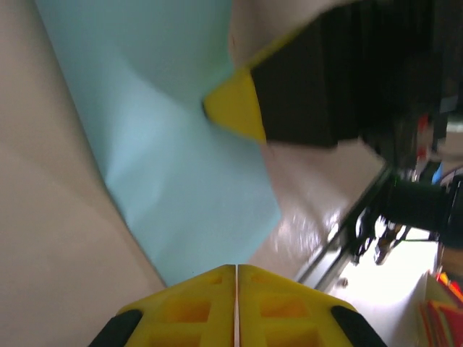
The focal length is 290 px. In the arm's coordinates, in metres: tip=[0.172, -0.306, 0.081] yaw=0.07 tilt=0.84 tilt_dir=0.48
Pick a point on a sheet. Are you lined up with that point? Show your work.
Sheet: pixel (180, 158)
Spot straight below the gripper: (139, 231)
Gap right in the picture: about 0.024 m
Gap up in the picture: about 0.034 m
Picture right, in the arm's axes = (cos(yaw), sin(yaw)) = (cos(0.07), sin(0.07)) = (0.998, 0.070)
Picture up, in the arm's axes = (-sin(yaw), cos(yaw)) = (-0.070, 0.998)
Move = gap right * picture right + gap up * picture up = 0.024 * (0.998, 0.070) + 0.034 * (-0.070, 0.998) = (0.022, 0.036) m
Goal = tip + move = (0.172, -0.306) + (0.022, 0.036) = (0.194, -0.270) m
Length of the move = sqrt(0.022^2 + 0.036^2) = 0.042 m
Lined up (within 0.02 m)? 0.042 >= 0.02, so no
